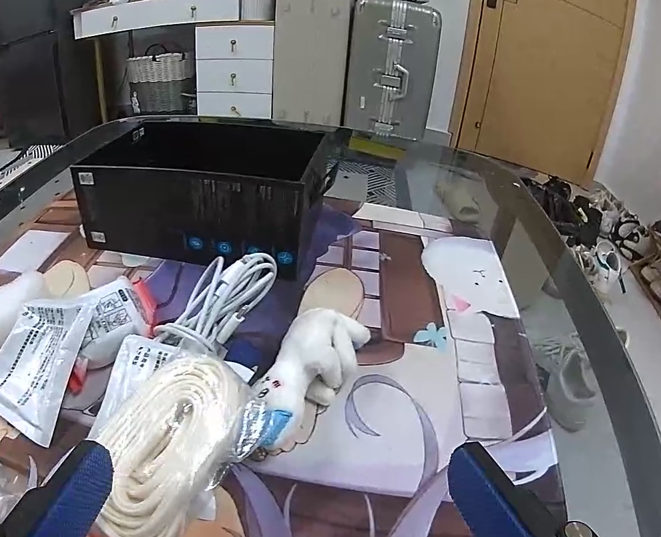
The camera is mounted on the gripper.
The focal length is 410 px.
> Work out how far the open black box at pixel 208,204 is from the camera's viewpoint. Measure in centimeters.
26 cm
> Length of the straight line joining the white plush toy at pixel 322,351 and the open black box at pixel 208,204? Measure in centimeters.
13 cm
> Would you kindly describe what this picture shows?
A glass-edged table with a colourful illustrated mat holds an open black box, a white plush toy, a coiled cable, a bundle of cream rope and some white packets, with a suitcase, drawers, a door and shoes in the room behind.
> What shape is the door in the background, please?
A tall rectangle
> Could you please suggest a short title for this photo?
Cluttered tabletop indoors
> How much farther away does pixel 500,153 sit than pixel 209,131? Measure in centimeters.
178 cm
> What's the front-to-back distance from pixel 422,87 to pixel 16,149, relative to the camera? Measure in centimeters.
27 cm
